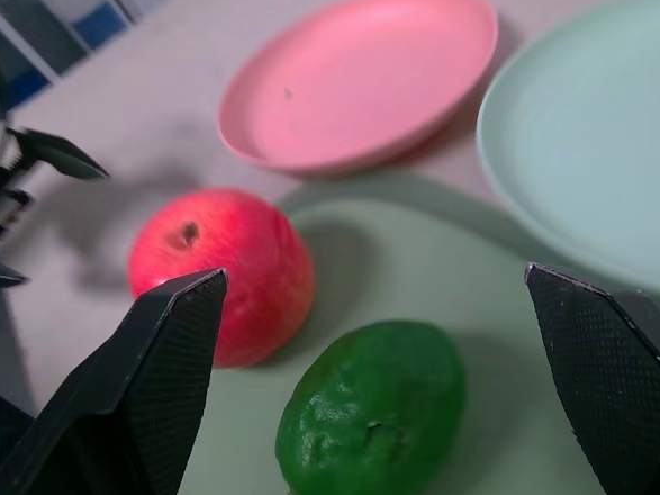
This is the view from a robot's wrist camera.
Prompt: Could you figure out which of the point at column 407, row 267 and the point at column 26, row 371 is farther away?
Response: point at column 26, row 371

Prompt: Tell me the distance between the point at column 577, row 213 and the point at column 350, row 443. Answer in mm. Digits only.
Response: 138

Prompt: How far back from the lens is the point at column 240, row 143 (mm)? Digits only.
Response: 291

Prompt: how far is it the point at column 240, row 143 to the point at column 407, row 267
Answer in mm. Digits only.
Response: 148

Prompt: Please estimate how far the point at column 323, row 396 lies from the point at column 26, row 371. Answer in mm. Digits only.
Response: 229

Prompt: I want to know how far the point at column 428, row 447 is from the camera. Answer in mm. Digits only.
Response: 132

